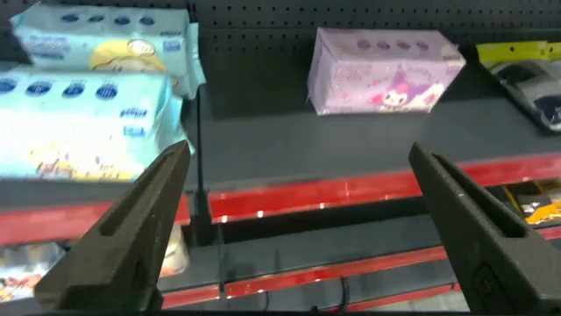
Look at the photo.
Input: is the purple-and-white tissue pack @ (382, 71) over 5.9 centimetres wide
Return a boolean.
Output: true
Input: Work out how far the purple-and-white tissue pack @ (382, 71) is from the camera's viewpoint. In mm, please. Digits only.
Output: 402
